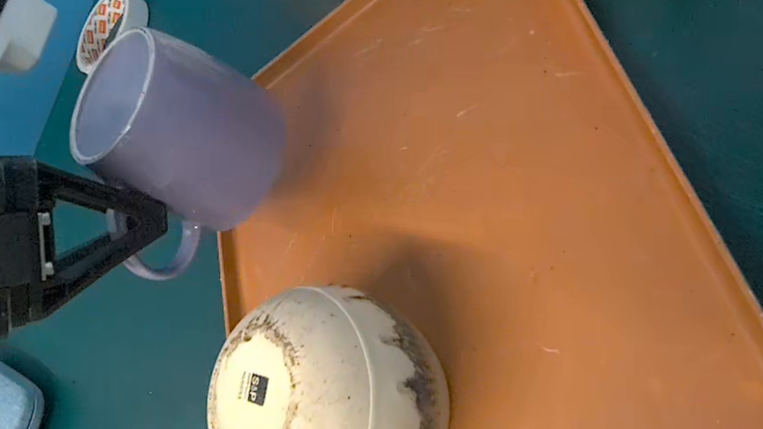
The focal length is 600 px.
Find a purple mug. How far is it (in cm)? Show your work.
Pixel: (182, 145)
Edges: (80, 91), (247, 216)
Span in pixels = sqrt((247 - 80)^2 + (216 - 91)^2) = 209 px
True span: about 11.2 cm
Distance from the camera = focal length * true span / span in pixels = 600 * 11.2 / 209 = 32.2 cm
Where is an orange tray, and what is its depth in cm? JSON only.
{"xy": [641, 246], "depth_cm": 25.5}
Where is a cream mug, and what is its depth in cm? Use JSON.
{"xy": [326, 403], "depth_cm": 23.0}
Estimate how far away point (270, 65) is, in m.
0.441
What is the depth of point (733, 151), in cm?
24.7
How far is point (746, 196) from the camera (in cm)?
24.0
